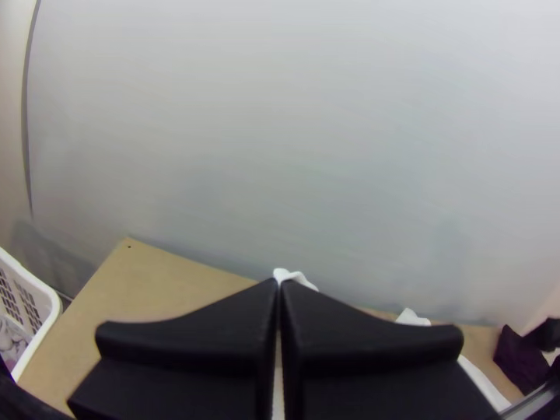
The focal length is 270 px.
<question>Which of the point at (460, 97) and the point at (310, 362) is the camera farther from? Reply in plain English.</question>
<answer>The point at (460, 97), I'd say.</answer>
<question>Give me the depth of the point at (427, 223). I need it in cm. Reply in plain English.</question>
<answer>It's 50.1 cm away.</answer>
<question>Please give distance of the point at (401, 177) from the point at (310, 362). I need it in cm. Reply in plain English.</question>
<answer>Approximately 48.4 cm.</answer>
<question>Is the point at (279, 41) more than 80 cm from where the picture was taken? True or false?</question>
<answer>false</answer>
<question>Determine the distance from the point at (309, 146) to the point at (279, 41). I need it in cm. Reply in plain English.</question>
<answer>Somewhere around 18.5 cm.</answer>
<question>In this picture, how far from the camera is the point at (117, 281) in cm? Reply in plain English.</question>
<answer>Close to 41.2 cm.</answer>
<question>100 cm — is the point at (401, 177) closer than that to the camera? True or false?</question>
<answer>true</answer>
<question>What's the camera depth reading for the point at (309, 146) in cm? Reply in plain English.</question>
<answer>That's 44.3 cm.</answer>
